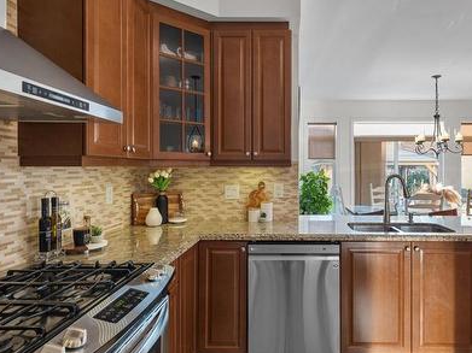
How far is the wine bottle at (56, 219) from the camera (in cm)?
179.3
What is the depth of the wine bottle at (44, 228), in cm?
174.5
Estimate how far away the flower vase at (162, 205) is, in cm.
287.1
